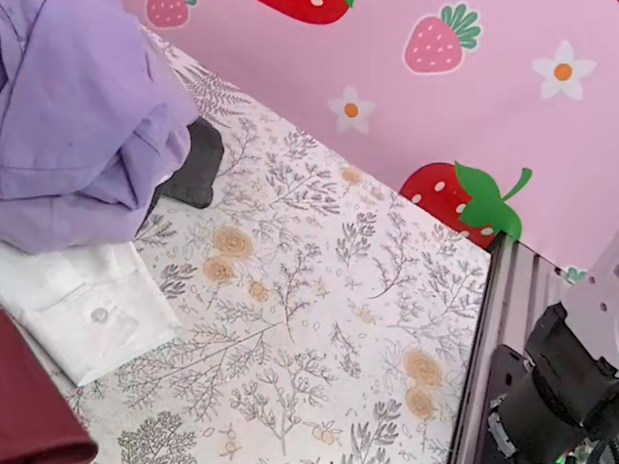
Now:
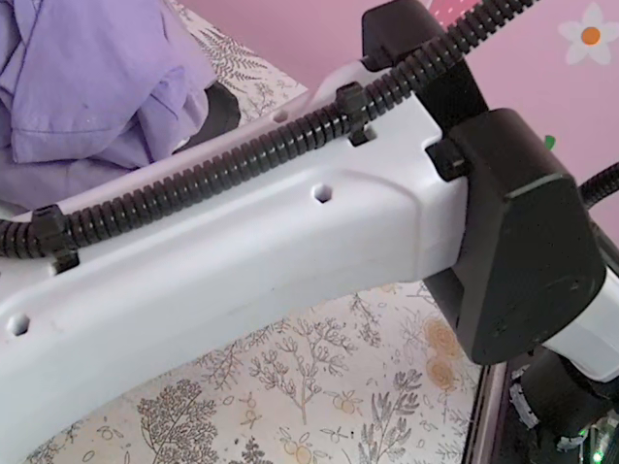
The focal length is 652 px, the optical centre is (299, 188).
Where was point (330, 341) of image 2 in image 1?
[310, 372]
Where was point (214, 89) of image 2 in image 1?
[198, 125]
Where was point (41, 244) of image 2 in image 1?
moved
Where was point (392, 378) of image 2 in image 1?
[371, 408]
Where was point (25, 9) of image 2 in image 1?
[11, 50]
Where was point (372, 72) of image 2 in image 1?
moved
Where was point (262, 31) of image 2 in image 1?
[246, 67]
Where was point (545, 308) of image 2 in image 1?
moved
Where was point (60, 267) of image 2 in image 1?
moved
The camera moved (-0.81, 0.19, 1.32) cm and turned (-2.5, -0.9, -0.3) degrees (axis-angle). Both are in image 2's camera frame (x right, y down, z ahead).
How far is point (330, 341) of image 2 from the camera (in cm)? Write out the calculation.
In image 1: (310, 372)
Lens distortion: small, but non-square pixels can throw off triangulation
Depth by eye ≈ 50.9 cm
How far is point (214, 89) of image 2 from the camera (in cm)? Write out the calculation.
In image 1: (198, 125)
Lens distortion: small, but non-square pixels can throw off triangulation
Depth by eye ≈ 62.9 cm
